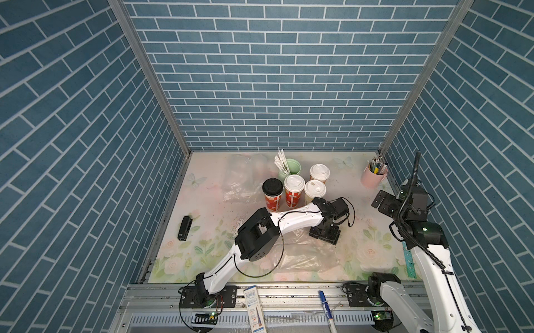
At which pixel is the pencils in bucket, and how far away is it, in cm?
(378, 165), 96.6 cm
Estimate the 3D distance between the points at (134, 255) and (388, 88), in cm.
131.7
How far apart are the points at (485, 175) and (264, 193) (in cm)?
75.3
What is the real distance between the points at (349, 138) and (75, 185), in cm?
119.4
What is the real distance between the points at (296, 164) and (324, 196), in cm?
22.7
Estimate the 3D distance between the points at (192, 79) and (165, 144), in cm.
35.3
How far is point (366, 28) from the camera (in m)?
0.775
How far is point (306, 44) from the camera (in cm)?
81.7
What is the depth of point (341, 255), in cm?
85.8
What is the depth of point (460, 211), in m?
0.745
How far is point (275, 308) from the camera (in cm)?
73.4
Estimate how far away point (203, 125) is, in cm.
112.8
